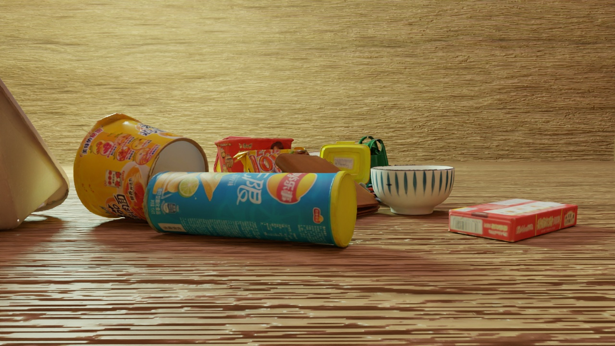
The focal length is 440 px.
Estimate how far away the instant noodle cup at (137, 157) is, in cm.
56.1
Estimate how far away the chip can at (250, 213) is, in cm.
44.9
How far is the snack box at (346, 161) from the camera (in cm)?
80.5
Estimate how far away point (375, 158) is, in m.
1.052
